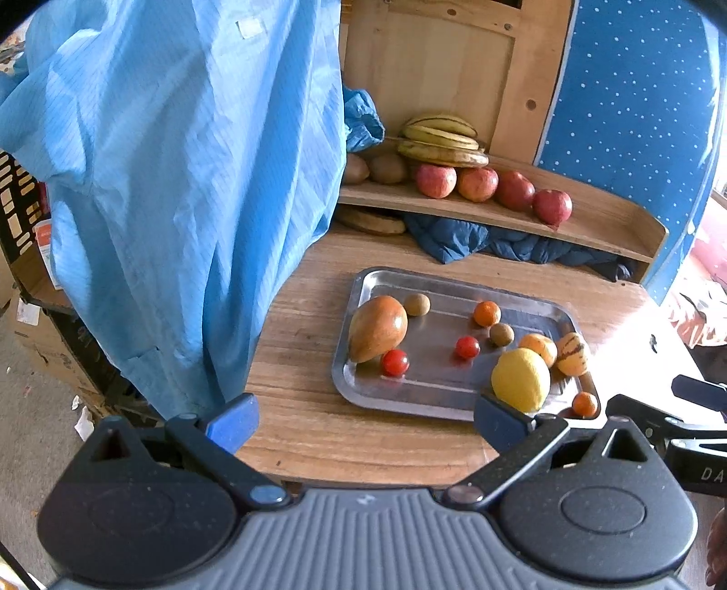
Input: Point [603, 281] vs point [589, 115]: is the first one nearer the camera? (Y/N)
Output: N
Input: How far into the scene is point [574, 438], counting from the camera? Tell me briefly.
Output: 8.1 cm or so.
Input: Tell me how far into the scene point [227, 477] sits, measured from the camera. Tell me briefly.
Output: I'd say 6.4 cm.
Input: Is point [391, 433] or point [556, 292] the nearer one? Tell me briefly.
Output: That's point [391, 433].
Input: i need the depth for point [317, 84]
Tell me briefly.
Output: It's roughly 37.1 cm from the lens.
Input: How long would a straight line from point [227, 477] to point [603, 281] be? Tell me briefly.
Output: About 67.0 cm.
